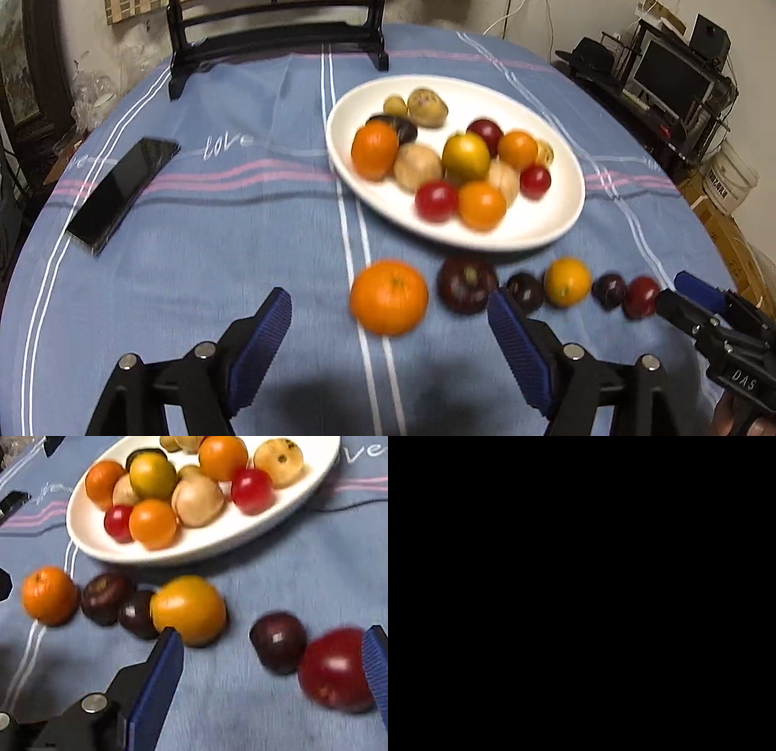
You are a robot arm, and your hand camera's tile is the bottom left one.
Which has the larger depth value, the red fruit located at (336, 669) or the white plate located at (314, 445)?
white plate
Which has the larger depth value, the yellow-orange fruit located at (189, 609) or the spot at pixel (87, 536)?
spot at pixel (87, 536)
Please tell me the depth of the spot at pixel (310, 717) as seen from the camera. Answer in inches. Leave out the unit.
6.0
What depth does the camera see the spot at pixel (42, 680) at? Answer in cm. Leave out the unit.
23.6
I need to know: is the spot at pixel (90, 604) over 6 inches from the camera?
yes
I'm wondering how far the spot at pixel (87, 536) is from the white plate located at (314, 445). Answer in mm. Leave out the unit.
208
